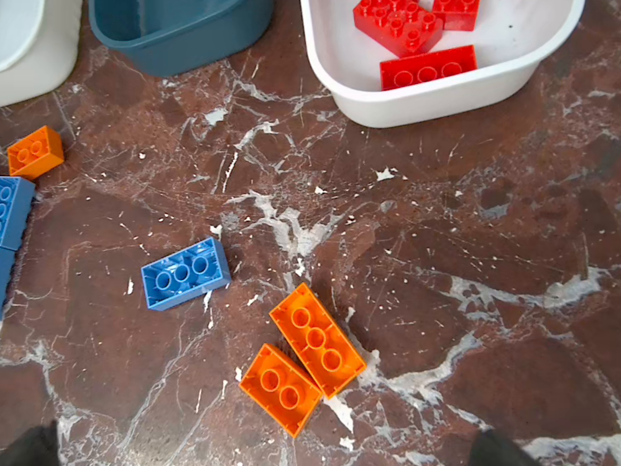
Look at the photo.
- Of the orange brick at column 332, row 361 and the white tub at column 531, row 5, which one is farther from the gripper's fingertips?
- The white tub.
- Toward the white tub at column 531, row 5: must the blue brick at column 191, row 272 shift left or right in the frame?
- Right.
- relative to the blue brick at column 191, row 272, is the white tub at column 531, row 5 down or up in the photo
- Up.
- Is advancing the gripper 10 cm enough to take its fingertips past the blue brick at column 191, row 272? Yes or no?
- No.
